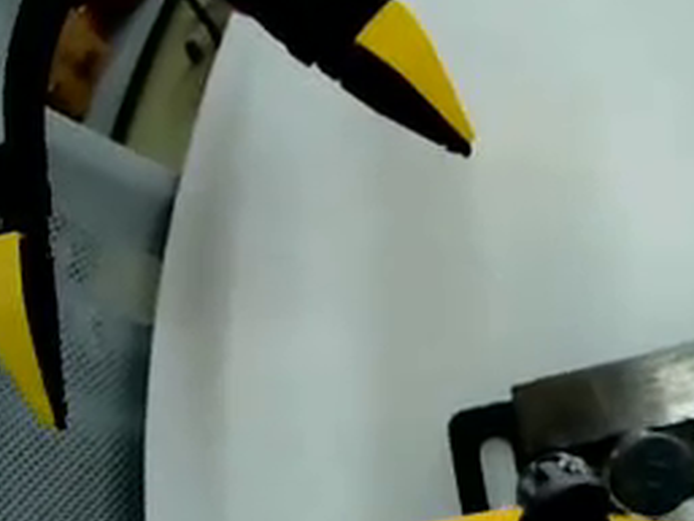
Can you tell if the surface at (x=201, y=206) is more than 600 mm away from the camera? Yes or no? no
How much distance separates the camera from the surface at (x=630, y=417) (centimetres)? approx. 12.8 cm
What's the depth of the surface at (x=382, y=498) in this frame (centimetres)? approx. 19.2 cm
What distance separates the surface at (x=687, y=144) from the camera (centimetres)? approx. 18.9 cm
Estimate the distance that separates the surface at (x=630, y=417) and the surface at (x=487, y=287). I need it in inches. approx. 3.3 in
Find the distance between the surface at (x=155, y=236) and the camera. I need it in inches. approx. 11.8 in
